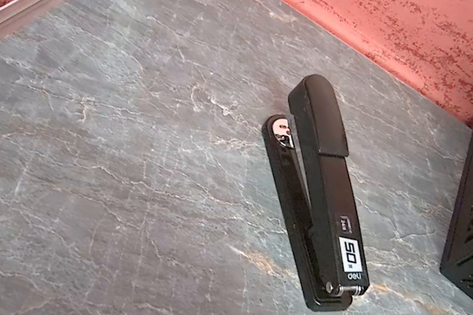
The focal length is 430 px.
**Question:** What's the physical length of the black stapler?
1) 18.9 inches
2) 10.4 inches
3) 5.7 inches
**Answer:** 3) 5.7 inches

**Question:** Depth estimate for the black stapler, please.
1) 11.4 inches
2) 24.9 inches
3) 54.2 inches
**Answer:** 1) 11.4 inches

